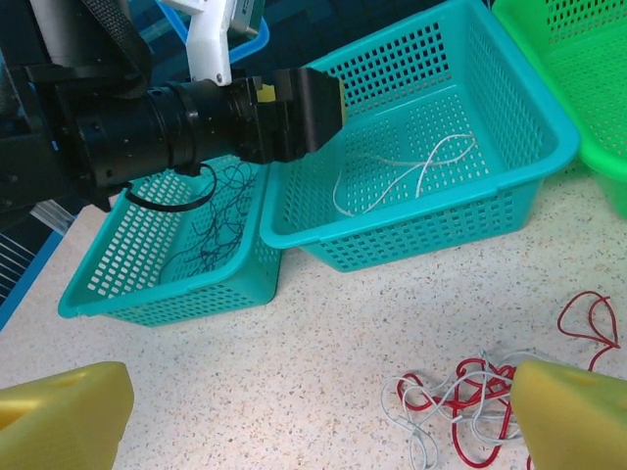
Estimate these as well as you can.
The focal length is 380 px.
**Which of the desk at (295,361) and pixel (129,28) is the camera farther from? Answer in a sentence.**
In this photo, of the desk at (295,361) and pixel (129,28), the more distant one is the desk at (295,361).

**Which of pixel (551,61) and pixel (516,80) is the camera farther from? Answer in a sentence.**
In this photo, of pixel (551,61) and pixel (516,80), the more distant one is pixel (551,61).

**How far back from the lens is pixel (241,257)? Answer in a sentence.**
The estimated depth of pixel (241,257) from the camera is 0.343 m.

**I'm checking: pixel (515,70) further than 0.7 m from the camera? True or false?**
false

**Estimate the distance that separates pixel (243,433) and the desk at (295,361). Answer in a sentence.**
The vector from pixel (243,433) to the desk at (295,361) has a length of 0.079 m.

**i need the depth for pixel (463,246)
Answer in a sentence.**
Pixel (463,246) has a depth from the camera of 0.374 m.

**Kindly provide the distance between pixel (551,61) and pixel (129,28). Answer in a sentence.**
The direct distance between pixel (551,61) and pixel (129,28) works out to 0.495 m.

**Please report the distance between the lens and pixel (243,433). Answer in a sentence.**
Along the camera's viewing axis, pixel (243,433) is 0.351 m out.

